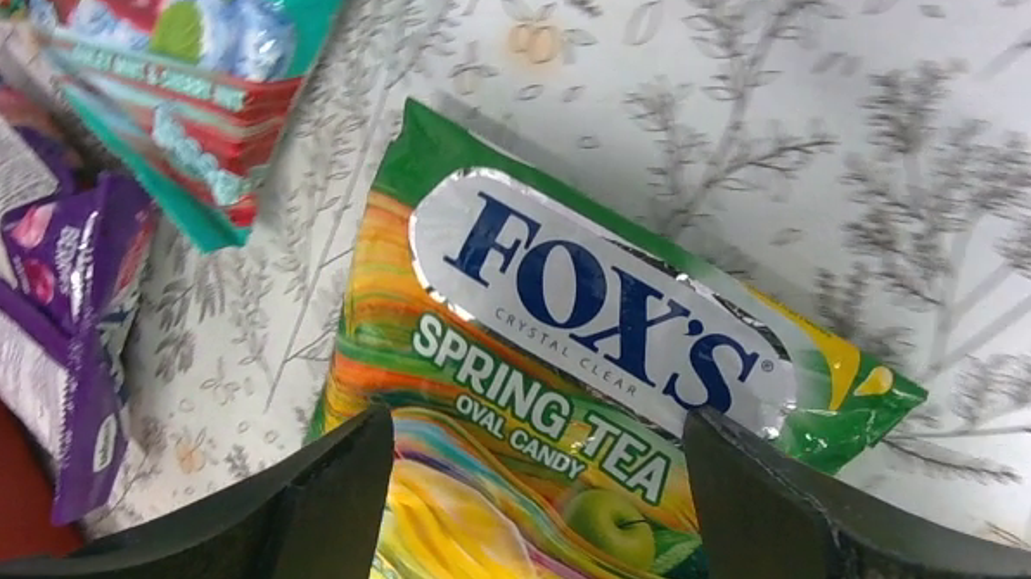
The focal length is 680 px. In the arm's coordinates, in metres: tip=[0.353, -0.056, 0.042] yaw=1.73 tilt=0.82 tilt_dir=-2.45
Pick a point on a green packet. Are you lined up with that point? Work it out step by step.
Green packet: at (542, 341)
Going straight down, the gripper lands at: (554, 417)
Offset right in the image ~ -0.002 m
Offset up in the image ~ 0.018 m
Image right, in the arm's axes = (cos(yaw), sin(yaw)) = (cos(1.73), sin(1.73)) = (-0.159, 0.987)
Image up, in the arm's axes = (-sin(yaw), cos(yaw)) = (-0.987, -0.159)
Move = offset right * image right + offset up * image up = -0.002 * (-0.159, 0.987) + 0.018 * (-0.987, -0.159) = (-0.017, -0.005) m
Goal = tip + move = (0.353, -0.056) + (-0.017, -0.005) = (0.336, -0.061) m
Distance to move = sqrt((-0.017)**2 + (-0.005)**2) = 0.018 m
Lined up (within 0.02 m)? 0.018 < 0.02, so yes
